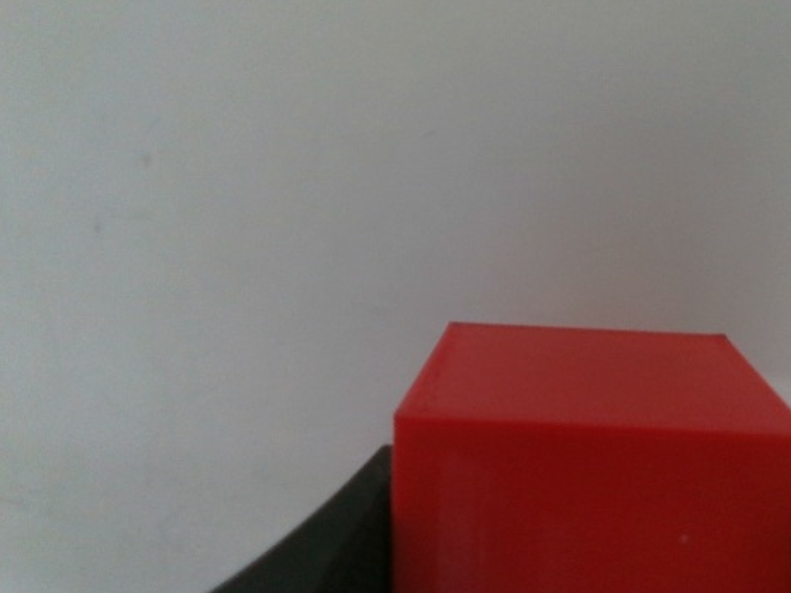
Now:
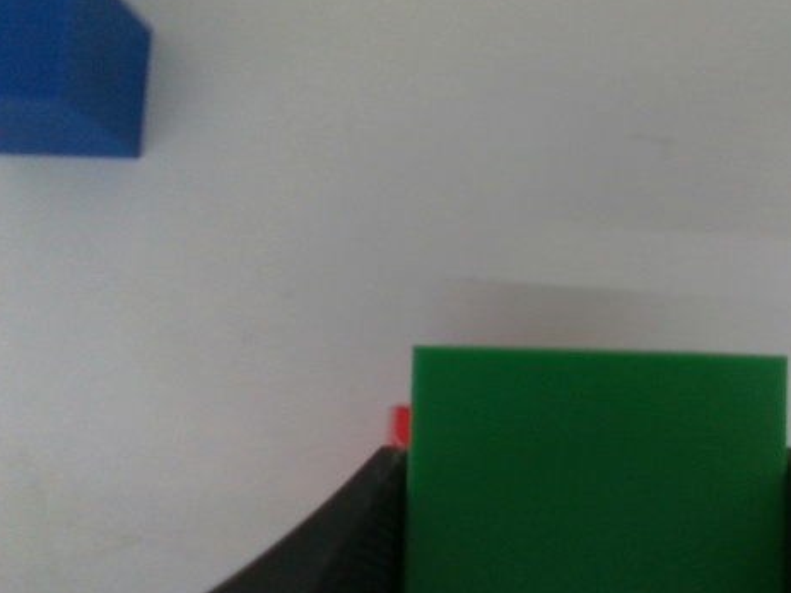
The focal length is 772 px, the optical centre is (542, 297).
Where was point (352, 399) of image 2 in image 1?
[263, 323]
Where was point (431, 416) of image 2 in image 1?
moved
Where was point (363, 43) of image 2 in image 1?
out of view
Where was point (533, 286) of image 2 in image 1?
[524, 146]
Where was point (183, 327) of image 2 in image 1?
[15, 213]
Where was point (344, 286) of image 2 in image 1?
[226, 158]
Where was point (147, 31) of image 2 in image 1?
out of view
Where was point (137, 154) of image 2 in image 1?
out of view
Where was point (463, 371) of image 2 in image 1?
moved
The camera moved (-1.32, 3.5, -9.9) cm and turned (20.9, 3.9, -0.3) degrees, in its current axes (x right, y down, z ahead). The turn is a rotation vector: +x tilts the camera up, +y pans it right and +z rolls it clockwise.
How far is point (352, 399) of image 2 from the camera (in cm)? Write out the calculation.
Match in image 1: (263, 323)
Lens distortion: small
Without the rotation = (263, 323) rotated by (-20.9, -3.9, 0.3) degrees = (174, 626)
Shift in y = 626 - 399 = 227 px
Pixels from centre = 626 - 297 = 329 px
Depth = (focal length * move down - pixels from centre * move ahead) / shift = (772 * 3.5 - 329 * (-9.9)) / 227 = (2702 - (-3257.1)) / 227 = 5959.1 / 227 = 26.3 cm
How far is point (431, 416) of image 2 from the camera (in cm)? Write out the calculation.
Match in image 1: it moved, so can't triangulate
Depth by eye ≈ 11.2 cm
